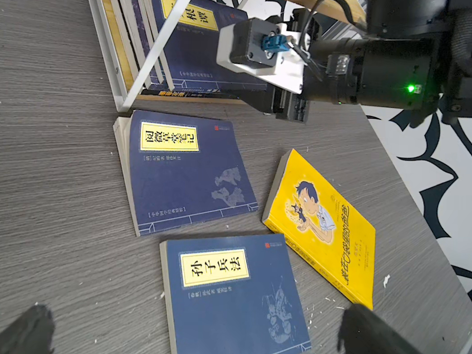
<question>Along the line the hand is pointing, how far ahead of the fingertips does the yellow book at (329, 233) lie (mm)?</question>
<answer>307 mm</answer>
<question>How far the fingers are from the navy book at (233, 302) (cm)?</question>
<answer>27.4 cm</answer>
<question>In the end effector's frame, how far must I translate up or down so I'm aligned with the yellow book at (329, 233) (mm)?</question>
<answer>down by 234 mm</answer>
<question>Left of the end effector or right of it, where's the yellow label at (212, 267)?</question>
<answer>right</answer>
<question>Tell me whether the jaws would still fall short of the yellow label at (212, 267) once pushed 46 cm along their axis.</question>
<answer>no</answer>
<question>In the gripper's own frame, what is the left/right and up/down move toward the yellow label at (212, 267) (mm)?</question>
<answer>right by 23 mm and down by 178 mm</answer>
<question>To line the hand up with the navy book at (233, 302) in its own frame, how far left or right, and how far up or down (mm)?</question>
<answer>right by 46 mm and down by 208 mm</answer>
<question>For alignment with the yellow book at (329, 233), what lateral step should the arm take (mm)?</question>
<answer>right by 216 mm</answer>
